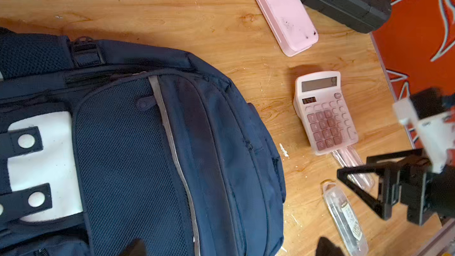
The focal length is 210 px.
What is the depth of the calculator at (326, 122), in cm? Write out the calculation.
Actual size ~ 14.7 cm
Edges: (312, 73), (334, 150)
Apparent size = sqrt((334 - 312)**2 + (150 - 73)**2) = 80 px
Distance from the camera = focal length * actual size / apparent size = 210 * 14.7 / 80 = 38.6 cm
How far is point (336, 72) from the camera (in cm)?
44.2
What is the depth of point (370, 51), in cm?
55.5
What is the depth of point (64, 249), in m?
0.224
